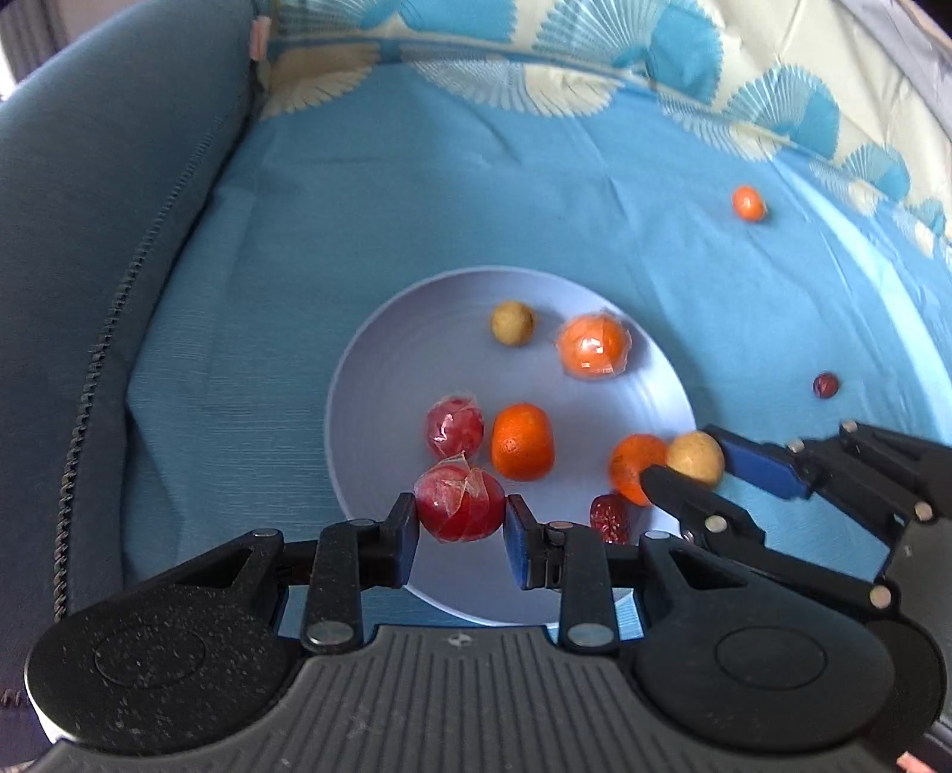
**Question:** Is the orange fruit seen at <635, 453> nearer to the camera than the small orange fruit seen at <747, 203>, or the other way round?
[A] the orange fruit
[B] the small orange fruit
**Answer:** [A] the orange fruit

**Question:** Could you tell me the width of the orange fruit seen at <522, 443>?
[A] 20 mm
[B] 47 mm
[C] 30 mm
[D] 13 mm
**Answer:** [C] 30 mm

